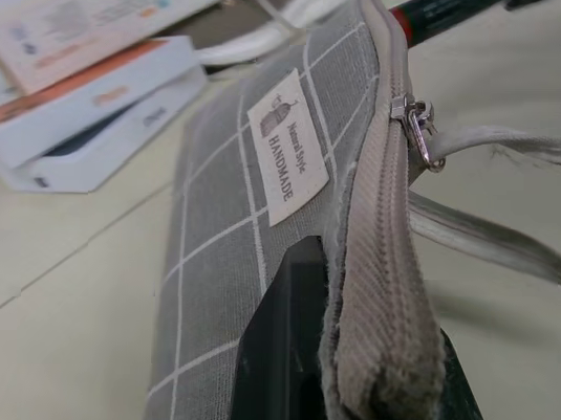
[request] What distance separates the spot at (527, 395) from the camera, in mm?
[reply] ~111 millimeters
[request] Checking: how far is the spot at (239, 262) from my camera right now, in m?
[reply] ~0.125 meters
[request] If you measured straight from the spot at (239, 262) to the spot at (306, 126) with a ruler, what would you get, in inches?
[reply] ~1.9 inches
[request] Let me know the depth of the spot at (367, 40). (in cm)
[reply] ~12.9 centimeters
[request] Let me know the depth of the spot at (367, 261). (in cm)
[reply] ~6.1 centimeters
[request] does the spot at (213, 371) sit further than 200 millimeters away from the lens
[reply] no
